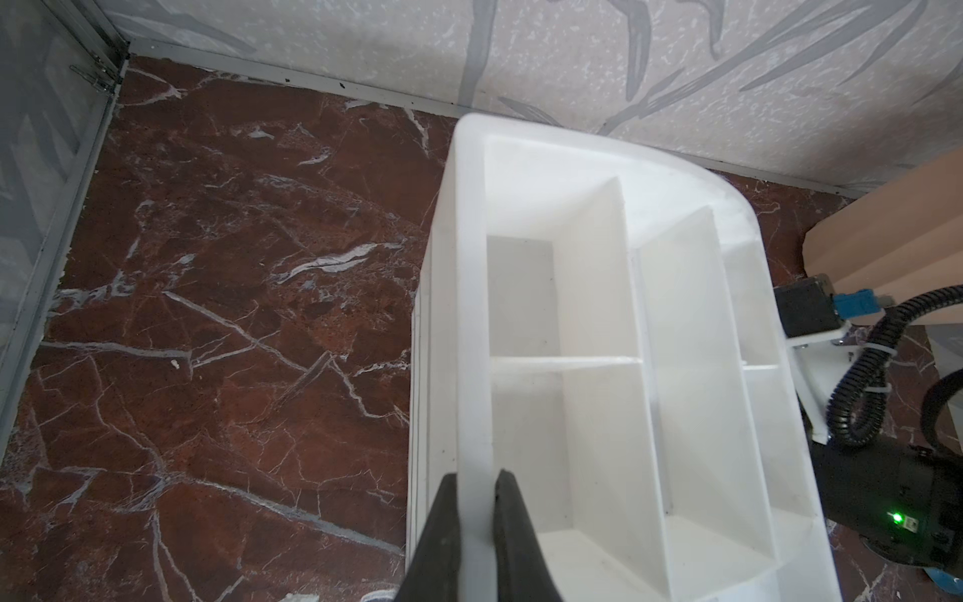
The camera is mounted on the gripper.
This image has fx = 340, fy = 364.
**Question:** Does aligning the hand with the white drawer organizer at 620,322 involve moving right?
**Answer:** Yes

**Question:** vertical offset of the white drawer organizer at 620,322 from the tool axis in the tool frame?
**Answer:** Up 27 mm

